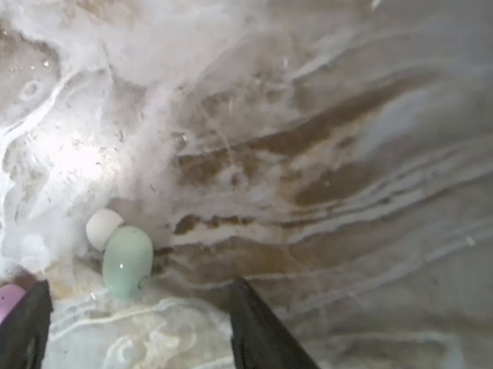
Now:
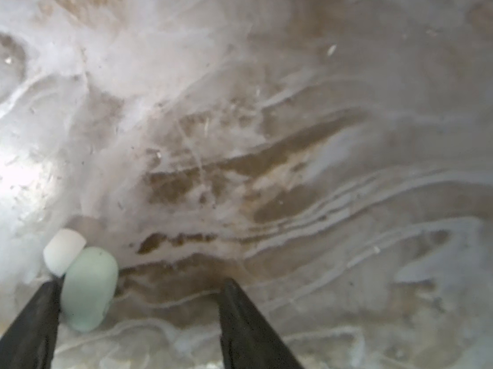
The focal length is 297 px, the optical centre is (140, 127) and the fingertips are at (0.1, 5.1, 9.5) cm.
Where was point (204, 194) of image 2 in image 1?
[235, 175]
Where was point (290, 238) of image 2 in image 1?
[344, 224]
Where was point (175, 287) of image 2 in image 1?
[214, 269]
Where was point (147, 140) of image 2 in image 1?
[171, 123]
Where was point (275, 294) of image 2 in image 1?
[331, 285]
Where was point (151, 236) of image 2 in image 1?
[185, 217]
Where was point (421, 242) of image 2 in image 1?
out of view
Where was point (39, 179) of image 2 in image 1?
[81, 165]
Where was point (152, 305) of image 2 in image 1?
[193, 285]
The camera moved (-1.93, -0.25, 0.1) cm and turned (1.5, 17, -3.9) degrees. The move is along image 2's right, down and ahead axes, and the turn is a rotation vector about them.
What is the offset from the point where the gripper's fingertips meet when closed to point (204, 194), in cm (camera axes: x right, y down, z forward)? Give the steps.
Match in image 1: (235, 175)
Lens distortion: small
Without the rotation = (235, 175) rotated by (-1.5, -17, 3.9) degrees = (141, 184)
Parallax in x = 141 − 204 = -63 px
Pixels from centre = 141 − 140 = 1 px
Depth = (focal length × move right − pixels from centre × move ahead) ÷ parallax = (297 × (-1.93) − 1 × 0.1) ÷ (-63) = (-573.21 − 0.1) ÷ (-63) = -573.31 ÷ (-63) = 9.1 cm
Right of the camera ≈ 2.0 cm
Down from the camera ≈ 1.9 cm
Offset = (right, down, depth) − fingertips = (2.0, 1.9, 9.1) − (0.1, 5.1, 9.5) = (1.9, -3.2, -0.4) cm
Would the fingertips close on that exact spot? no
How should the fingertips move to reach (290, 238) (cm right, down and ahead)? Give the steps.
Match in image 1: (344, 224)
Lens distortion: small
Without the rotation = (344, 224) rotated by (-1.5, -17, 3.9) degrees = (229, 228)
Parallax in x = 229 − 290 = -61 px
Pixels from centre = 229 − 140 = 89 px
Depth = (focal length × move right − pixels from centre × move ahead) ÷ parallax = (297 × (-1.93) − 89 × 0.1) ÷ (-61) = (-573.21 − 8.9) ÷ (-61) = -582.11 ÷ (-61) = 9.5 cm
Right of the camera ≈ 4.8 cm
Down from the camera ≈ 3.3 cm
Offset = (right, down, depth) − fingertips = (4.8, 3.3, 9.5) − (0.1, 5.1, 9.5) = (4.7, -1.8, 0.0) cm
Would the fingertips close on that exact spot? maybe
